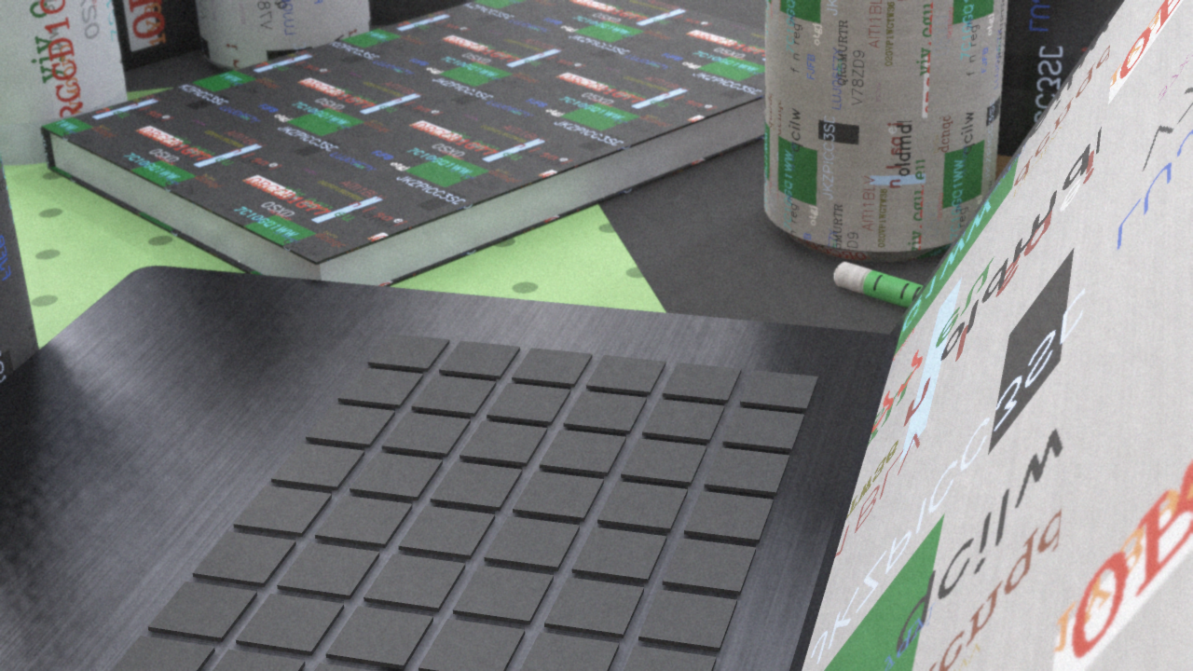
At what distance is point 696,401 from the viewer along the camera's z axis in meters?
0.434

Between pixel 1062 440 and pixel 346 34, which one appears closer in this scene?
pixel 1062 440

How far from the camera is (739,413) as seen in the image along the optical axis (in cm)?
42.6

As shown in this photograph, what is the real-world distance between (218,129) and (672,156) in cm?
15.0

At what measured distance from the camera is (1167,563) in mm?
181

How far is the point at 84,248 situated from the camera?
1.828ft

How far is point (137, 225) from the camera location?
1.877 feet

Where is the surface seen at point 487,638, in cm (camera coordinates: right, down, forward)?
(-2.1, 5.9, 35.1)

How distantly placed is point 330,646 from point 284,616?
0.013m

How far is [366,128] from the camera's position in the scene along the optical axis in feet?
1.960

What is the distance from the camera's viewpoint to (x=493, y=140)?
58.3cm

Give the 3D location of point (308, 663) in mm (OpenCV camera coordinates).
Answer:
(-55, 63, 348)

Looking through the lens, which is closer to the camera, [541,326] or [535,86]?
[541,326]

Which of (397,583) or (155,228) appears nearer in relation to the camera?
(397,583)

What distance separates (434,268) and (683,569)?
19.0cm

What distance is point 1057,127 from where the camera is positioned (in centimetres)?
39.3

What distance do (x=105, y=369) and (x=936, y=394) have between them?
21.8 cm
